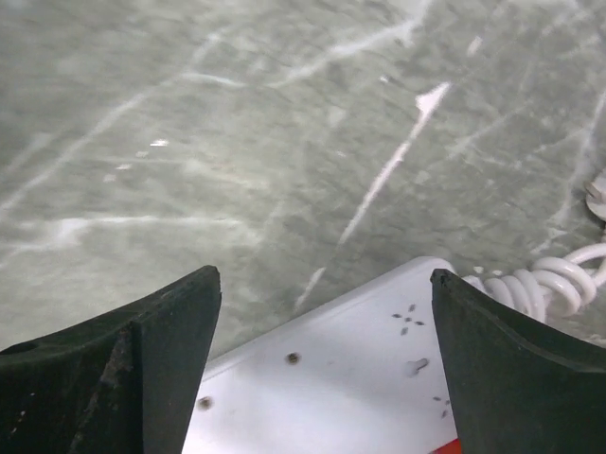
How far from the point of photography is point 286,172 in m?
0.207

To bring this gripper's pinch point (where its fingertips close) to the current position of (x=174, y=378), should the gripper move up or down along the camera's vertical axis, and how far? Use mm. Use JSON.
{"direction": "down", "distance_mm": 22}

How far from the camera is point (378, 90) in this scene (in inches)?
8.13

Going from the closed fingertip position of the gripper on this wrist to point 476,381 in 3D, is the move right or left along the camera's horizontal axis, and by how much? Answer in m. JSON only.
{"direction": "right", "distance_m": 0.034}

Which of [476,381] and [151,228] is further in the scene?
[151,228]

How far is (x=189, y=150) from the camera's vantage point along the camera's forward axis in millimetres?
207

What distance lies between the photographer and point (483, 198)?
8.20 inches

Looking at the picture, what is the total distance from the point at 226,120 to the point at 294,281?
87 mm

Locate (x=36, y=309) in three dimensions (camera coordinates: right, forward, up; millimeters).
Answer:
(-128, 209, -40)

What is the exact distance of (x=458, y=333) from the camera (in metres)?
0.110

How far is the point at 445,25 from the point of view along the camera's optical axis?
20.5 centimetres

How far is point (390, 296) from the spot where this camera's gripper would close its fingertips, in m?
0.061

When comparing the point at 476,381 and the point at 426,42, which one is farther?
the point at 426,42

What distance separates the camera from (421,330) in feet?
0.639

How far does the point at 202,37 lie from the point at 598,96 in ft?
0.690

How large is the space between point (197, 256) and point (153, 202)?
0.111 feet

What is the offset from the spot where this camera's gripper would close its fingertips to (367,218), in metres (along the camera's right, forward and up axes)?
(0.026, 0.059, 0.022)

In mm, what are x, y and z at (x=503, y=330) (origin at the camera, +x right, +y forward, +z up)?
(42, 83, -22)

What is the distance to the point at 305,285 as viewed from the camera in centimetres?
20.9

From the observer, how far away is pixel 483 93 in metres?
0.207

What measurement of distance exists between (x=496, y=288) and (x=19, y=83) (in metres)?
0.253

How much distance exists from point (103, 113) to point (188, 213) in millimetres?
63

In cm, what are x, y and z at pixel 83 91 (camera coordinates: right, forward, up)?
(-10.5, 20.6, 6.5)

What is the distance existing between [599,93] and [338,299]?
7.06 inches

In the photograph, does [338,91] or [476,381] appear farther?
[338,91]
